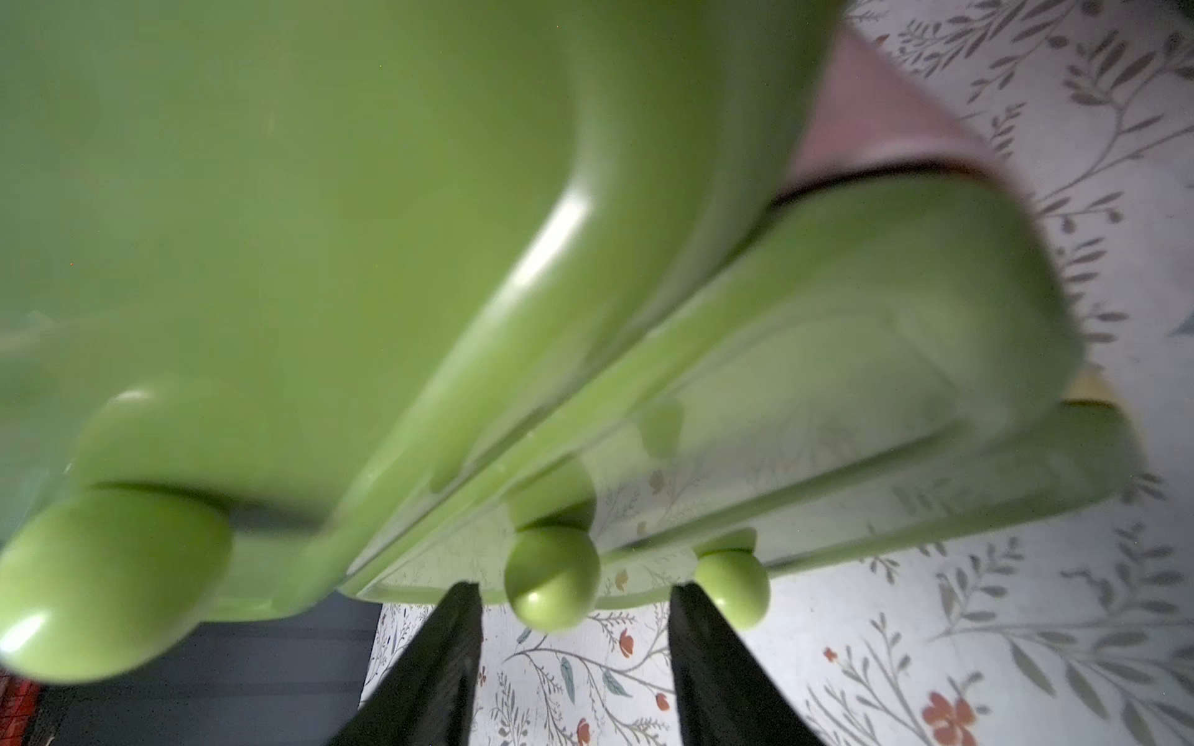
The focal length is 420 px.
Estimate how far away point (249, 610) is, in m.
0.116
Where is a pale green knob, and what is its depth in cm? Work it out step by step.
Location: (553, 566)
Endpoints: (504, 579), (598, 579)
Apparent span = 598 - 504 = 94 px
Actual span ~ 2.2 cm
Distance = focal length * actual span / apparent span = 420 * 2.2 / 94 = 9.8 cm
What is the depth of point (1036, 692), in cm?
11.0
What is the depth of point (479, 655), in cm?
8.5
